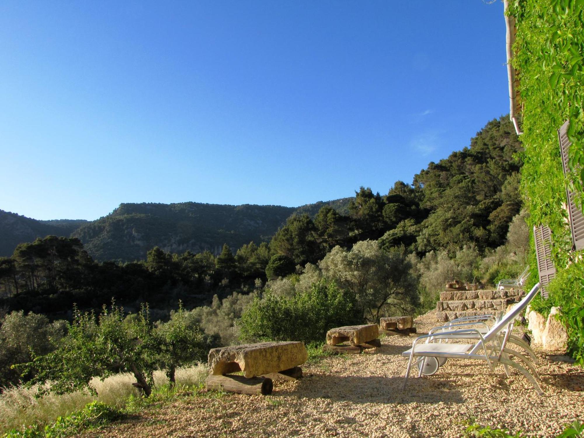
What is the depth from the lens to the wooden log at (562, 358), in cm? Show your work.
Edge pixels: (545, 356), (575, 360)
True span across the view: about 36.4 cm
Span in the image = sqrt((575 - 545)^2 + (360 - 356)^2) = 30 px
Focal length: about 380 px
Depth = focal length * true span / span in the image = 380 * 36.4 / 30 = 461.1 cm
